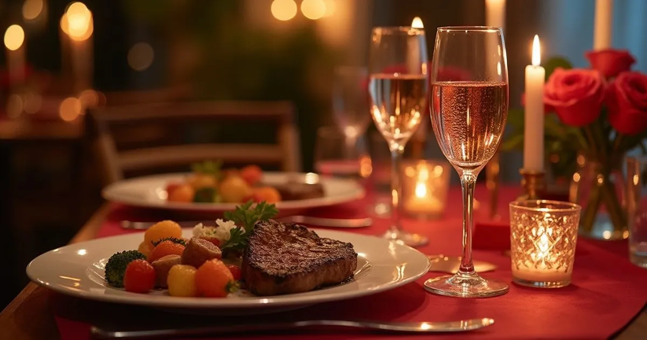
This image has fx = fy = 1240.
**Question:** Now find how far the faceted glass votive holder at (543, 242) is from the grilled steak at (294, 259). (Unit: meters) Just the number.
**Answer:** 0.202

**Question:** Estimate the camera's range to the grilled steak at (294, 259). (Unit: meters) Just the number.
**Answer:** 0.886

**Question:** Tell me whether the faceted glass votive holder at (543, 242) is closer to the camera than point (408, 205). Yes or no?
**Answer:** yes

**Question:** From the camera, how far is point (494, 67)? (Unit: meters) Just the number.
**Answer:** 0.912

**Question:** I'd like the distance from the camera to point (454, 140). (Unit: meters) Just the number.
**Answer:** 0.920

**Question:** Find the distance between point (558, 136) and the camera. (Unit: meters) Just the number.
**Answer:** 1.220

